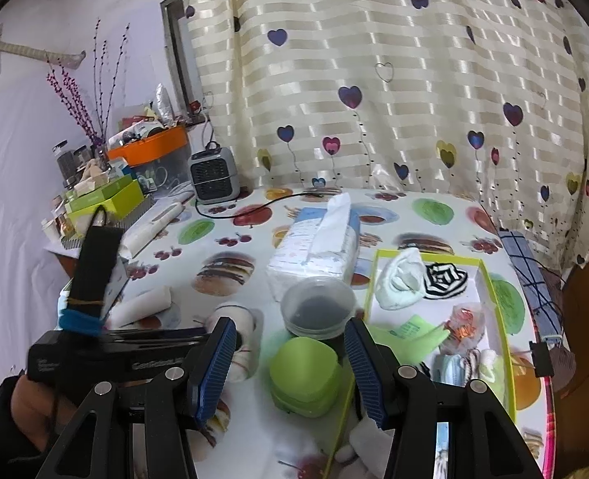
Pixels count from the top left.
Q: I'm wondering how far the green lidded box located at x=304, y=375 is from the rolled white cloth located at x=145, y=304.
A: I'd say 10.3 inches.
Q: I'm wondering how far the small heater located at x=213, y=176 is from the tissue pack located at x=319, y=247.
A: I'd say 16.3 inches.
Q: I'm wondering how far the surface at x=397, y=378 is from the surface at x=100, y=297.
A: I'd say 6.4 inches.
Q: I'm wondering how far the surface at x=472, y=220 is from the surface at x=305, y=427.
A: I'd say 17.2 inches.
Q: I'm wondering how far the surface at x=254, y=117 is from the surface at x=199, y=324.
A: I'd say 22.3 inches.
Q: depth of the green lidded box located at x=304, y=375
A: 6.4 inches, roughly.
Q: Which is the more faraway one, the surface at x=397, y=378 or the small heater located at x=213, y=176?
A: The small heater located at x=213, y=176 is more distant.
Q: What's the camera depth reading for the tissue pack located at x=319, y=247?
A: Roughly 10.1 inches from the viewpoint.
